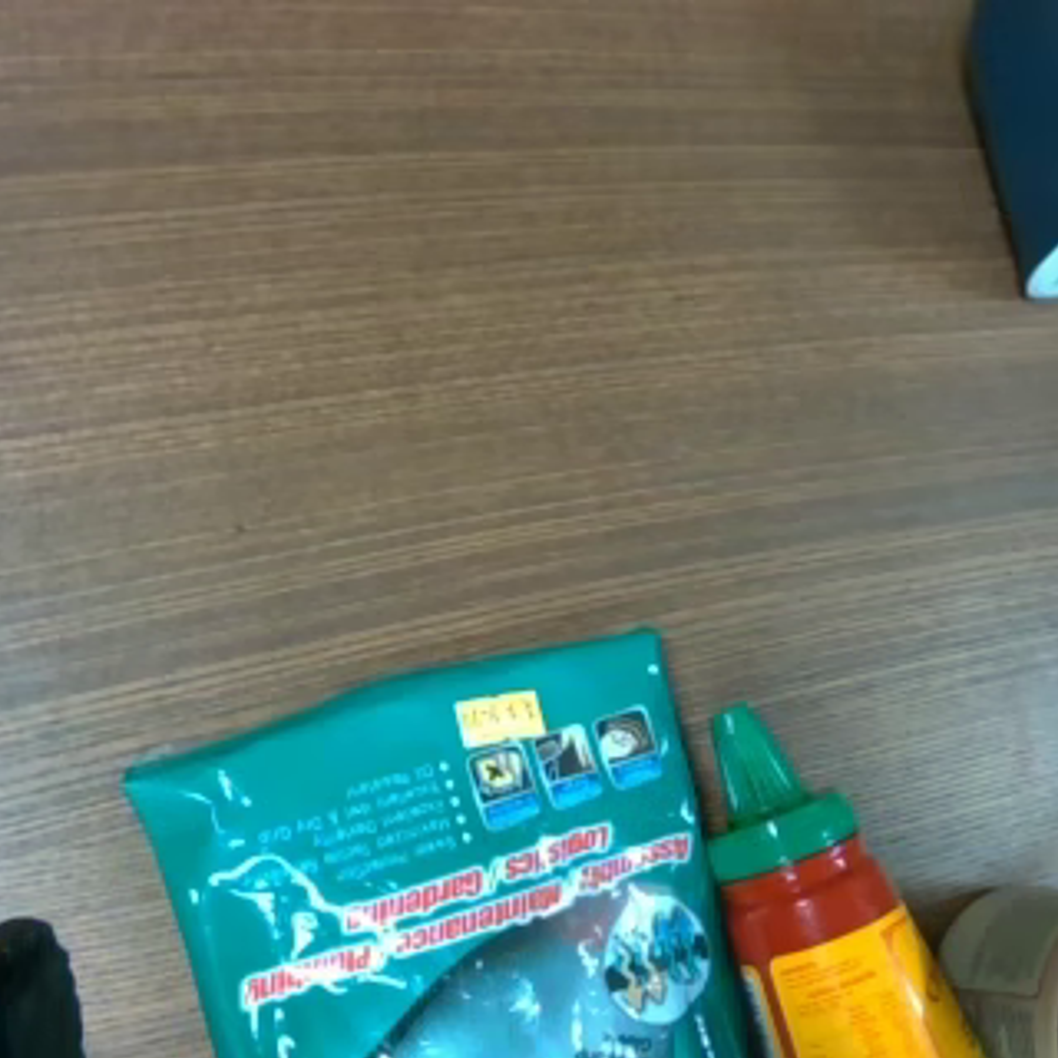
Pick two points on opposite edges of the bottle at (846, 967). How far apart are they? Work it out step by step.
Real size ~ 4.6 cm
Opposite edges: (756, 1016), (916, 931)
Size in pixels = sqrt((916 - 756)**2 + (1016 - 931)**2) = 181 px
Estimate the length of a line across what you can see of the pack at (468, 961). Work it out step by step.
Real size ~ 12.7 cm
Opposite edges: (210, 1023), (715, 903)
Size in pixels = sqrt((715 - 210)**2 + (1023 - 903)**2) = 519 px
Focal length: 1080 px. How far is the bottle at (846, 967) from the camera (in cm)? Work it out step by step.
Depth = focal length * real size / size in pixels = 1080 * 4.6 / 181 = 27.4 cm
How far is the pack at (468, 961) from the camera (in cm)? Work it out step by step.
Depth = focal length * real size / size in pixels = 1080 * 12.7 / 519 = 26.4 cm
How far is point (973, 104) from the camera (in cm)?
38.3
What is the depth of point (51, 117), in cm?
28.9
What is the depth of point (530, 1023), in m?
0.263
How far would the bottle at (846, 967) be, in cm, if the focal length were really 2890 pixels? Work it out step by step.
Depth = focal length * real size / size in pixels = 2890 * 4.6 / 181 = 73.4 cm
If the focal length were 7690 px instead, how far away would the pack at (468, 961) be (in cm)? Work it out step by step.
Depth = focal length * real size / size in pixels = 7690 * 12.7 / 519 = 188.2 cm
